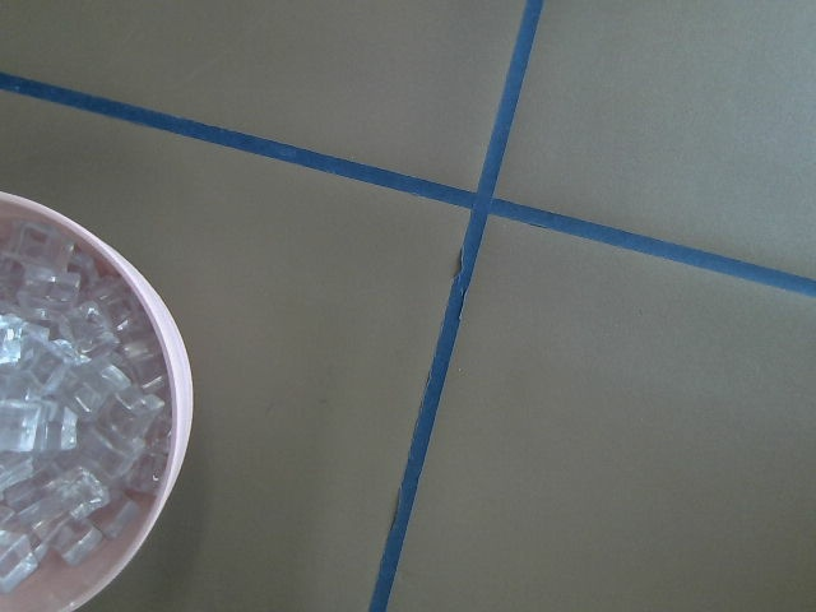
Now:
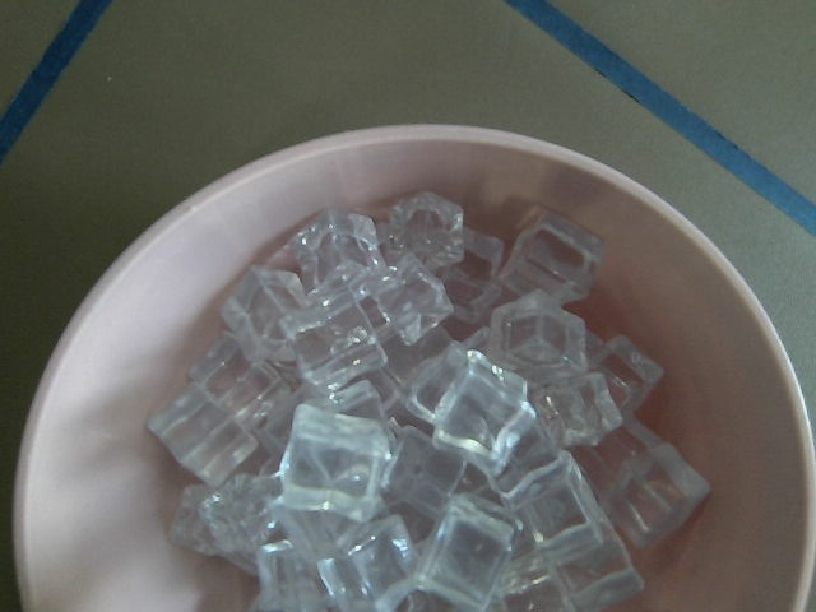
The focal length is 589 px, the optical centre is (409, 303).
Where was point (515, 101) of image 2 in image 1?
[63, 156]
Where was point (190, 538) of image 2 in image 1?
out of view
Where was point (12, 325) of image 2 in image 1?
out of view
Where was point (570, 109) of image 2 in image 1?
[100, 147]
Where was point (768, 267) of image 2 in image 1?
[270, 196]
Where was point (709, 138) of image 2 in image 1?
[197, 130]
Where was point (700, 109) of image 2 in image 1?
[184, 114]
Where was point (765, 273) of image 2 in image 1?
[270, 201]
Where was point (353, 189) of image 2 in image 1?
out of view
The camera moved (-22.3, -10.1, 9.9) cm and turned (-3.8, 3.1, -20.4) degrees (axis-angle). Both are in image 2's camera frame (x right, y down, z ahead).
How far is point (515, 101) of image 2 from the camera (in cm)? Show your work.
In image 1: (63, 156)
Lens distortion: small
With the camera's turn undone = (63, 156) rotated by (3.8, -3.1, 20.4) degrees = (95, -16)
Disparity in x = 95 − 515 = -420 px
Pixels from centre = 95 − 409 = -314 px
Depth = (focal length × move right − pixels from centre × move ahead) ÷ disparity = (589 × (-22.3) − (-314) × 9.9) ÷ (-420) = (-13134.7 − (-3108.6)) ÷ (-420) = -10026.1 ÷ (-420) = 23.9 cm
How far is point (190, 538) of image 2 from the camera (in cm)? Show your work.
In image 1: out of view, so can't triangulate
Depth ≈ 19.4 cm
